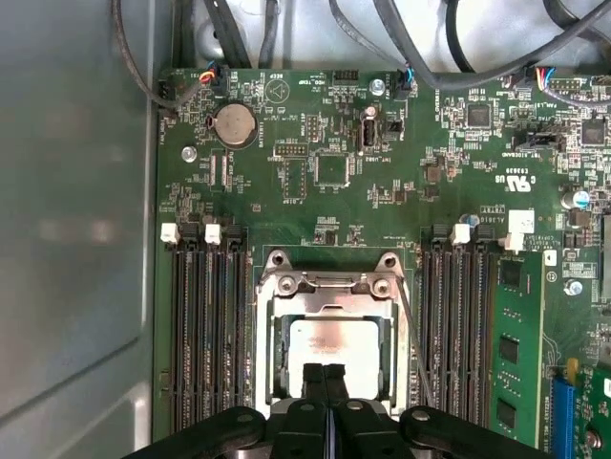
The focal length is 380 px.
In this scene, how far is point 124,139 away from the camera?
16.4 cm

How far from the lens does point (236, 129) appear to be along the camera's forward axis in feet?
0.610

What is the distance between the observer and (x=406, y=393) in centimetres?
18.8

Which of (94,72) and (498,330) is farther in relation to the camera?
(498,330)

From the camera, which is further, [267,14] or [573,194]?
[267,14]

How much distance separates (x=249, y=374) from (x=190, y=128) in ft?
0.418

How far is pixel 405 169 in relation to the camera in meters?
0.191

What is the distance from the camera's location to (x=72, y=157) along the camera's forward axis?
128mm

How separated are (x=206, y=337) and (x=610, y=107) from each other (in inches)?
9.23

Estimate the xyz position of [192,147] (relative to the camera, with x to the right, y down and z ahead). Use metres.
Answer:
(-0.056, -0.043, 0.191)

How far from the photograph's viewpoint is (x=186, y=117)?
0.192 metres

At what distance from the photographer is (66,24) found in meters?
0.123

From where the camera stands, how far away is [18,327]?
4.14 inches

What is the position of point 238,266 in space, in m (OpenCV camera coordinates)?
(-0.032, 0.016, 0.188)

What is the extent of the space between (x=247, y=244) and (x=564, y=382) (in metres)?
0.170

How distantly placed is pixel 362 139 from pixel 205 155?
0.078 metres

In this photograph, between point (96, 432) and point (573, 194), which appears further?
point (573, 194)

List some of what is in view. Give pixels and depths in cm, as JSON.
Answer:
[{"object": "cover", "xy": [269, 326], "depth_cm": 18.9}, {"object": "cpu", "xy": [336, 345], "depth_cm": 18.2}]
